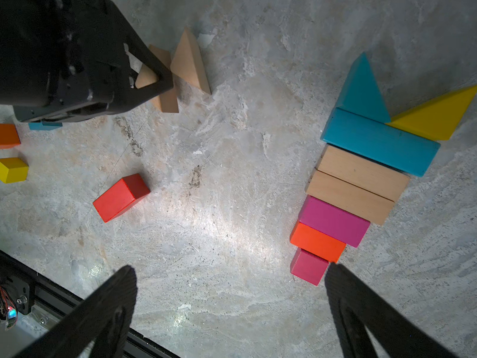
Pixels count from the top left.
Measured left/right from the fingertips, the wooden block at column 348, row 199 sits 0.116 m to the right.
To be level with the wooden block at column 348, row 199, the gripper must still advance 0.105 m.
